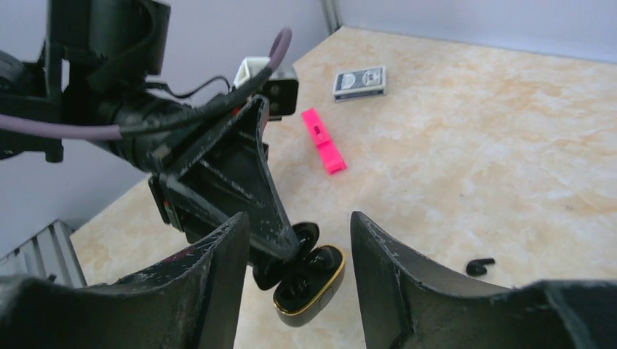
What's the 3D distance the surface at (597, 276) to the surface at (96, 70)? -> Somewhere around 0.434 m.
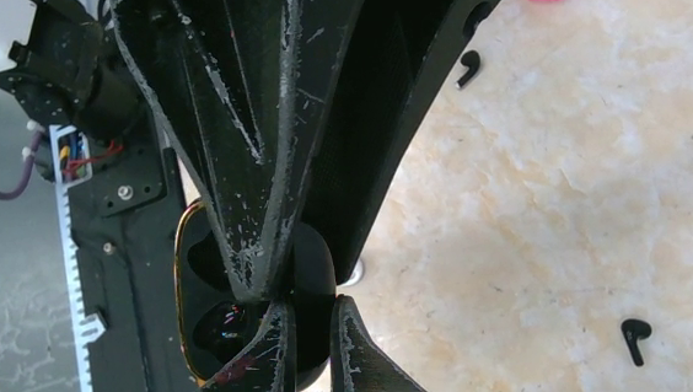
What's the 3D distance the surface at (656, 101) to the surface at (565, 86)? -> Somewhere around 0.065 m.
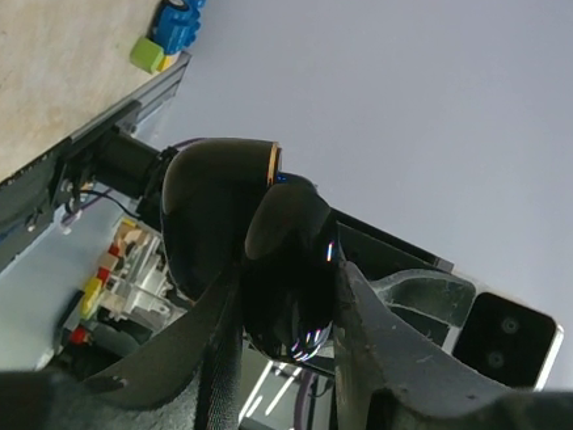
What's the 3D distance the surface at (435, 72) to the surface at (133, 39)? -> Somewhere around 0.460 m.
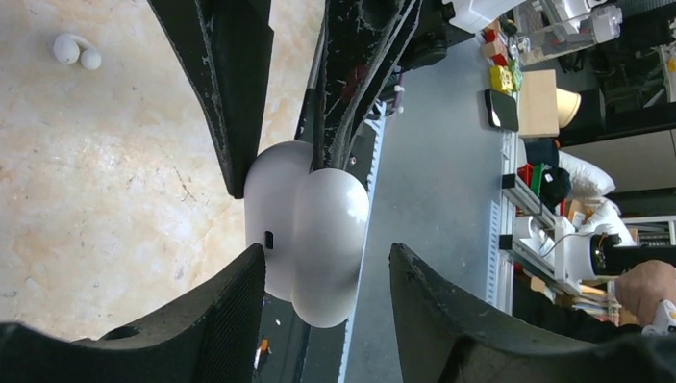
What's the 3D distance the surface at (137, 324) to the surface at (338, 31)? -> Somewhere around 0.077 m.
